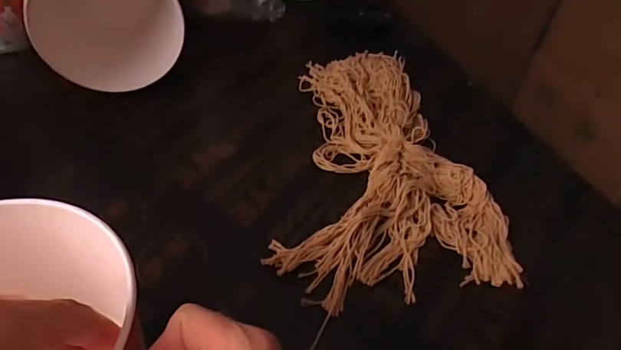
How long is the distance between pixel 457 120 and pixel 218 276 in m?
0.366

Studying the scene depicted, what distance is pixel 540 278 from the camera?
1.404ft

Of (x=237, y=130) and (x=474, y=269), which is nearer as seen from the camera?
(x=474, y=269)

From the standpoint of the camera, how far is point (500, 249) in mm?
424

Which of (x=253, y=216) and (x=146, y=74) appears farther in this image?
(x=146, y=74)

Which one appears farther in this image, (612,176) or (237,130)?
(612,176)

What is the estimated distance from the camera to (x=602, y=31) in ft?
4.068

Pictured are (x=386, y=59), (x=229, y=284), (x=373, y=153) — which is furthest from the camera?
(x=386, y=59)

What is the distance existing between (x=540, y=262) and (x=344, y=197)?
20.2cm

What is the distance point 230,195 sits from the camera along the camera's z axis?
470 mm

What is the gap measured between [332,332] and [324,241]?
0.287 ft

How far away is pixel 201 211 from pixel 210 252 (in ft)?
0.171

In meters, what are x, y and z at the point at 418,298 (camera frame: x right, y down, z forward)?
(0.095, 0.109, 0.397)

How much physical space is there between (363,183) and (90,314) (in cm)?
31.8

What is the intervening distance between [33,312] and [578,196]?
489mm

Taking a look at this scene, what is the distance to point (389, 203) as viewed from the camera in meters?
0.448

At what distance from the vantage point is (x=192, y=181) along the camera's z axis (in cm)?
48.2

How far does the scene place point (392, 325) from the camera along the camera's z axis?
0.378 metres

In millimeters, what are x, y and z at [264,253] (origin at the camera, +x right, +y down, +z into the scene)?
(-43, 74, 422)

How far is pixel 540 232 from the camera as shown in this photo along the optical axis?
1.513ft

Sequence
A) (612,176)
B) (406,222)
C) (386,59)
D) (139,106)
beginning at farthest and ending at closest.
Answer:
(612,176)
(386,59)
(139,106)
(406,222)

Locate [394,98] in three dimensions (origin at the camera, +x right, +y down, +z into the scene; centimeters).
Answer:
(10.1, -9.2, 54.1)

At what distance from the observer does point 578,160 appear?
1261 millimetres
